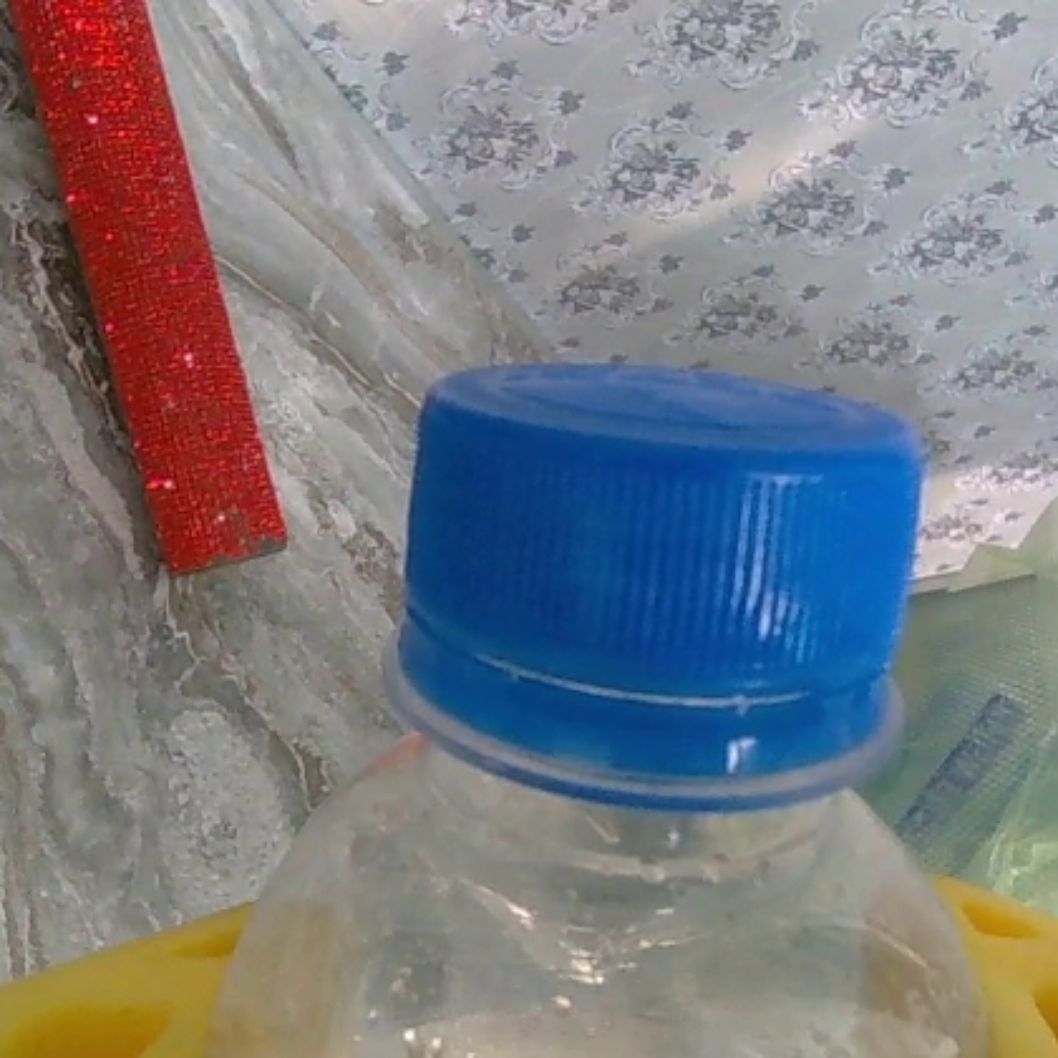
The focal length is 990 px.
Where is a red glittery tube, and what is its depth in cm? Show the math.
Position in the image: (84, 26)
Opposite edges: (87, 276), (208, 242)
Size in pixels = sqrt((208 - 87)**2 + (276 - 242)**2) = 126 px
True size ~ 3.7 cm
Depth = focal length * true size / size in pixels = 990 * 3.7 / 126 = 29.1 cm
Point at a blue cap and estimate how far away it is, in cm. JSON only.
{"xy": [661, 560], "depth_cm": 6.3}
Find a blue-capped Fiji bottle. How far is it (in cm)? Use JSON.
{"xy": [605, 933], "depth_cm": 6.8}
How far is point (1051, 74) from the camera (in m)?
0.458
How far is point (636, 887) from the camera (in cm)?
6.9
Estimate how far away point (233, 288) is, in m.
0.371
